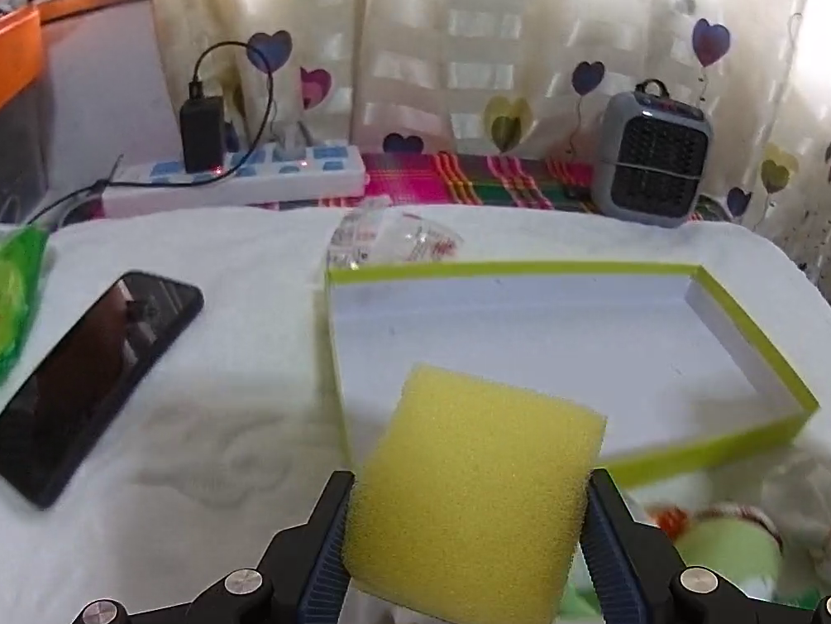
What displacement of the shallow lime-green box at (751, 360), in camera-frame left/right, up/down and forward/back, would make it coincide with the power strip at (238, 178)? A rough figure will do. 41 cm to the left, 16 cm up and 9 cm forward.
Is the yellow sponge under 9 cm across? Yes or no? Yes.
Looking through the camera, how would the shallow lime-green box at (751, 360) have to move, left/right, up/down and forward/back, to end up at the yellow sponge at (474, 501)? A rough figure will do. 20 cm to the left, 3 cm down and 21 cm back.
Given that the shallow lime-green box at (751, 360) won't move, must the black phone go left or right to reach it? Right.
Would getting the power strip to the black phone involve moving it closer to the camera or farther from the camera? Closer.
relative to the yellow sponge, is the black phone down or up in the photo Up.
